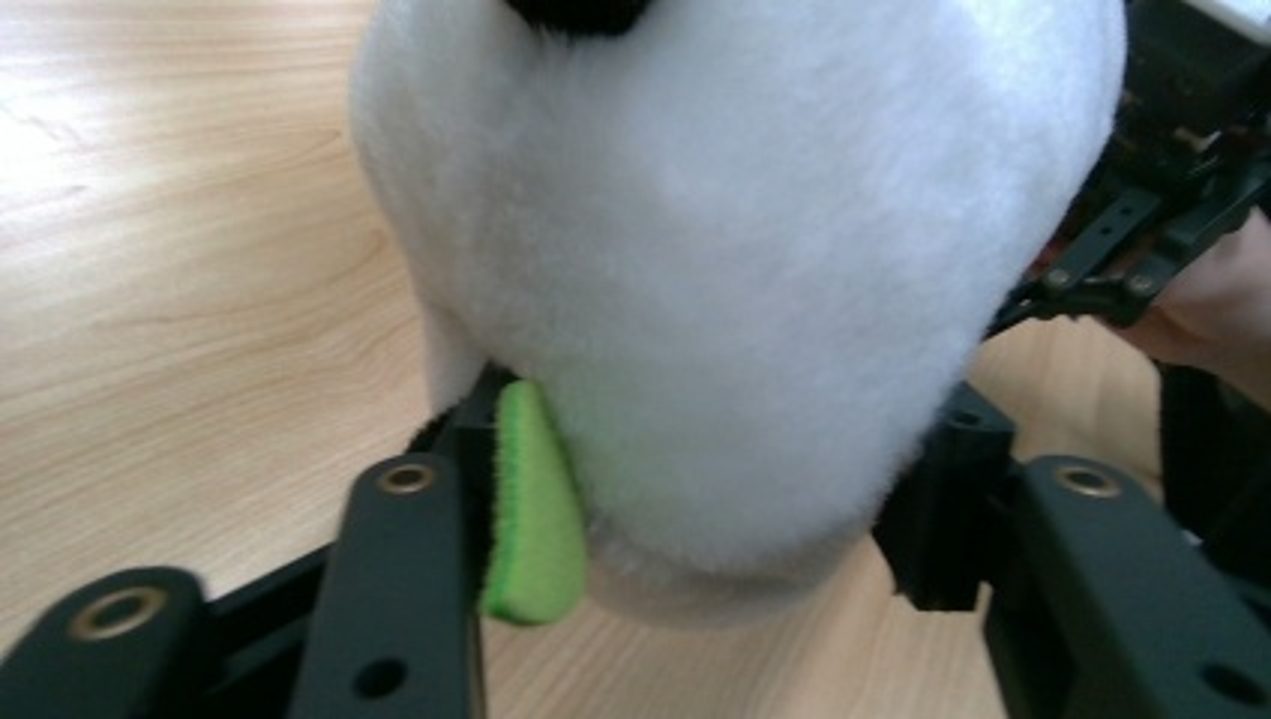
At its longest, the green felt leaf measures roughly 27 mm.
